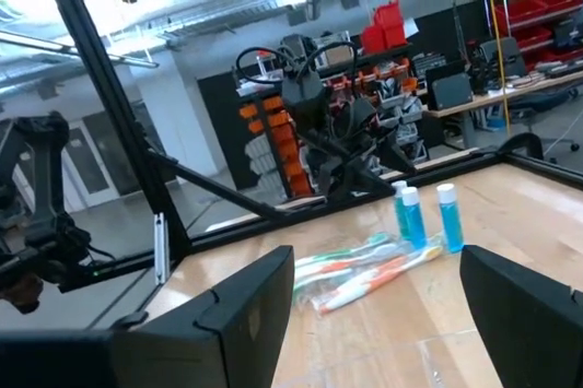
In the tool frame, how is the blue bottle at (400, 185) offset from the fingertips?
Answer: 7.1 centimetres to the right, then 10.4 centimetres down, then 38.5 centimetres forward
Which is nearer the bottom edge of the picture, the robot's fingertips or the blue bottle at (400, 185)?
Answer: the robot's fingertips
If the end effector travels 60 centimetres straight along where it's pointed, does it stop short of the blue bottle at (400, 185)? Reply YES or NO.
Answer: NO
